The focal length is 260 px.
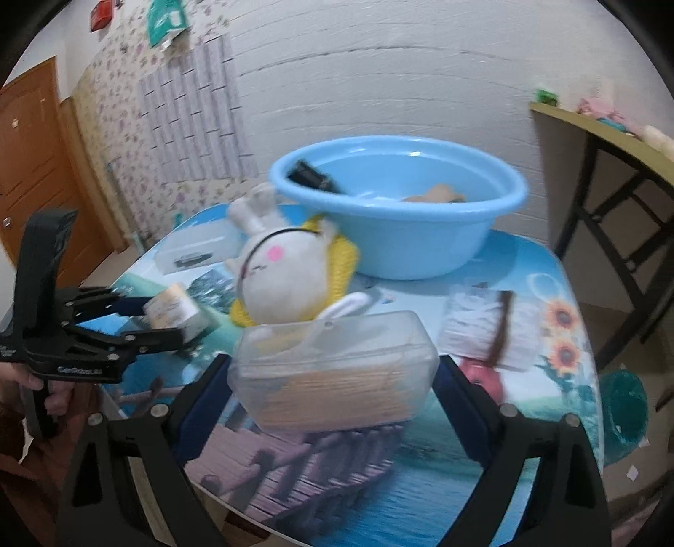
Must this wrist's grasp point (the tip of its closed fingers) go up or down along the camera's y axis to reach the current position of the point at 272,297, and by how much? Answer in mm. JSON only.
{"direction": "up", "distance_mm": 28}

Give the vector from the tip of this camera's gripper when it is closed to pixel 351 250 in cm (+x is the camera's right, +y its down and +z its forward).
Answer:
(1.0, -5.8, 4.1)

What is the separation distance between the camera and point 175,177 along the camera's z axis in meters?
1.005

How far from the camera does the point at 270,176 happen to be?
0.208m

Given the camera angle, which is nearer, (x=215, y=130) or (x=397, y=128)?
(x=397, y=128)

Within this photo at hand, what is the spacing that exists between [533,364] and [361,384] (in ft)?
0.502

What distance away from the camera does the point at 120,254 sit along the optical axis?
5.064ft

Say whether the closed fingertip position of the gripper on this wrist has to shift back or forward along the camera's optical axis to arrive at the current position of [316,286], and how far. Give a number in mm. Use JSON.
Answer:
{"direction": "forward", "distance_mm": 39}

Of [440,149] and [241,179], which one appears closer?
[440,149]

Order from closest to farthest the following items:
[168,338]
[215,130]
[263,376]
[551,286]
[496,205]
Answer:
[263,376] < [496,205] < [168,338] < [551,286] < [215,130]

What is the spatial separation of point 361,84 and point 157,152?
3.335ft

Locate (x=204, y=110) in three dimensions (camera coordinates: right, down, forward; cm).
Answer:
(-49.6, -66.1, 72.7)

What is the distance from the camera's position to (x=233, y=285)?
253 mm

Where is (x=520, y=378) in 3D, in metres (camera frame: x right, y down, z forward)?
(0.136, 0.069, 0.143)

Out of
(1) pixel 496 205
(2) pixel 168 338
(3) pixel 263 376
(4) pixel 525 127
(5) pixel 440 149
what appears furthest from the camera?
(4) pixel 525 127

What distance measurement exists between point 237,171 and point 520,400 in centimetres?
104.9

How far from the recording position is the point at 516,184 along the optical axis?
0.573 feet

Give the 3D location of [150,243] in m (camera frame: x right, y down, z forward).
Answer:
(-1.219, -0.264, 1.380)

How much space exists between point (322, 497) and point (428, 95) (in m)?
0.784

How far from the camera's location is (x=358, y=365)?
0.092 meters

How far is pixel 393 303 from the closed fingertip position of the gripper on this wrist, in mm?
100

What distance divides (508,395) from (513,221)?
2.410ft

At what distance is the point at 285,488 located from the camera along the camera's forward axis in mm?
111

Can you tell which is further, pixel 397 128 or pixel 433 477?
pixel 397 128

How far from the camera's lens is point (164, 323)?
18.0cm

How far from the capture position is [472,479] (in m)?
0.101

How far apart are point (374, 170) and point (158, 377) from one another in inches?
13.82
